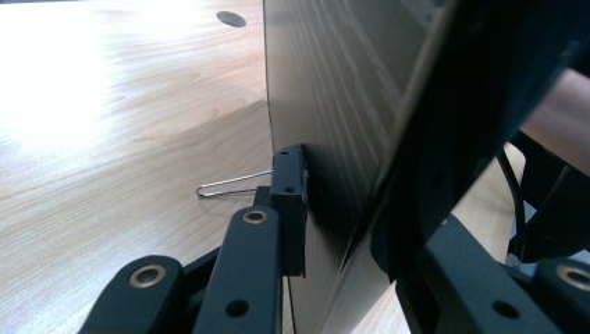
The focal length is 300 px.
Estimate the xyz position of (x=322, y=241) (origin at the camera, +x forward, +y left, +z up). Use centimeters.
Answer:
(9.2, -0.8, -2.3)

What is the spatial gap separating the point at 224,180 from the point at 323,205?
8.16 inches

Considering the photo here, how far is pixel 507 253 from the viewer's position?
376mm

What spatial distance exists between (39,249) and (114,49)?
0.819 feet

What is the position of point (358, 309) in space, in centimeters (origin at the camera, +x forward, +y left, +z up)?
(8.6, -1.8, -4.1)

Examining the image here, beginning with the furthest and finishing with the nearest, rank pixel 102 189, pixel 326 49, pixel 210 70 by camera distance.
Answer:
1. pixel 210 70
2. pixel 102 189
3. pixel 326 49

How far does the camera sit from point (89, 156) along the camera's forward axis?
25.2cm

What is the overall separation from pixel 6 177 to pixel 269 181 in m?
0.202

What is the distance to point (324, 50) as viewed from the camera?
0.081 metres

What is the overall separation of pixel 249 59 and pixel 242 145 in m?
0.176

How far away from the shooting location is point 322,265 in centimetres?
9.3

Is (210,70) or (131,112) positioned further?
(210,70)

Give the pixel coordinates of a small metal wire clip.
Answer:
(228, 187)

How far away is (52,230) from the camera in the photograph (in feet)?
0.679

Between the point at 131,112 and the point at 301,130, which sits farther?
the point at 131,112

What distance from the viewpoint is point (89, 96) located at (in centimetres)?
29.3

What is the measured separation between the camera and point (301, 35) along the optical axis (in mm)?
124

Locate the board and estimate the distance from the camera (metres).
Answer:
(327, 105), 0.081 metres

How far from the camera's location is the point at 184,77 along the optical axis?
14.17 inches
